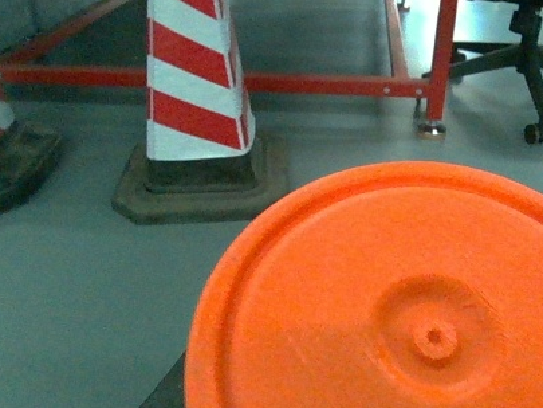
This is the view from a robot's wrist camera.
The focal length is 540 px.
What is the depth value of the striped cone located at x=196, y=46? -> 1.0 m.
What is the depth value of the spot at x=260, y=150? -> 1.3 m.
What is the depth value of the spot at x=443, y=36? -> 1.3 m.
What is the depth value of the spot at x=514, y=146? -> 1.3 m.
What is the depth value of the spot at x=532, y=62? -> 1.4 m.
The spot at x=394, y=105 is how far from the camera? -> 1.6 m.
